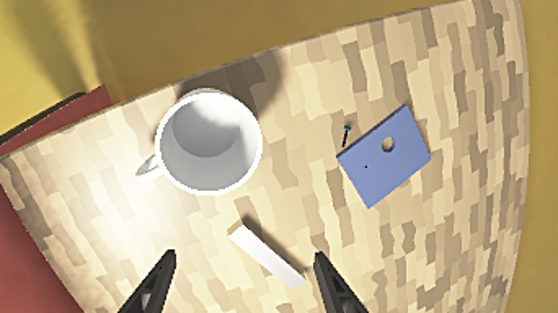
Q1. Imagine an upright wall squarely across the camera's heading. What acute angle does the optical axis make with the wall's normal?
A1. Approx. 66 degrees

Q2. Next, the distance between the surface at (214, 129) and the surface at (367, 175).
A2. Approx. 20.7 cm

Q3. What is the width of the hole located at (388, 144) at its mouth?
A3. Approx. 2.1 cm

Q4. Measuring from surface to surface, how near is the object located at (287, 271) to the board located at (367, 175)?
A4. Approx. 13.1 cm

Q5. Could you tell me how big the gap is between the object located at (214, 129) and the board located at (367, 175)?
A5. Approx. 12.2 cm

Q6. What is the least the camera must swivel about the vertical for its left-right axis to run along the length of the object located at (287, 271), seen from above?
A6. Approx. 50 degrees

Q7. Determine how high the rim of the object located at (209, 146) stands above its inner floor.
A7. Approx. 7.7 cm

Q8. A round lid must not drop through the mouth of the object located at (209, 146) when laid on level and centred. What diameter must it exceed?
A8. Approx. 8.9 cm

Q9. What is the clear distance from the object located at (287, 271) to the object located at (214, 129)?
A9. Approx. 8.6 cm

